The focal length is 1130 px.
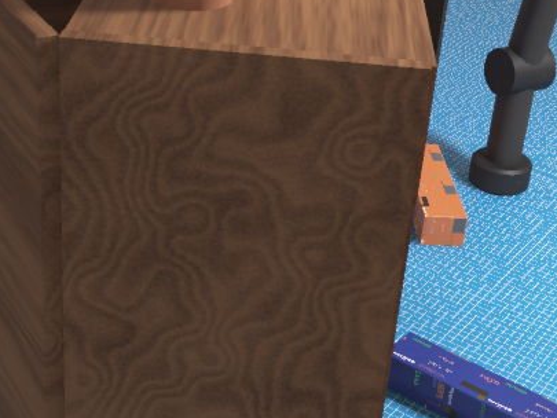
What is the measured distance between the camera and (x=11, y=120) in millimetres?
705

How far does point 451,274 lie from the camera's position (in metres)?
1.22

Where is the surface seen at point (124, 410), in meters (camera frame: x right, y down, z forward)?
(-0.103, 0.135, 0.760)

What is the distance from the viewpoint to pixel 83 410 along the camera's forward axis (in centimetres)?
76.1

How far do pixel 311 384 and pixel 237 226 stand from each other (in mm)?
126

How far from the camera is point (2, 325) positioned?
82.4 cm

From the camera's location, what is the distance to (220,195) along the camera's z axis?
67.7cm

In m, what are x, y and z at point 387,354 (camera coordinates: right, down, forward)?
(0.069, 0.093, 0.727)

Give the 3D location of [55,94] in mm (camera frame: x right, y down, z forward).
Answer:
(-129, -67, 656)

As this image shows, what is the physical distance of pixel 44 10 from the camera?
1.01 metres

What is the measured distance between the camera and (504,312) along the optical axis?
115.9cm

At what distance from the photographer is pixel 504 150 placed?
1.37 metres

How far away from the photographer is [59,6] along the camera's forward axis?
101.7 centimetres
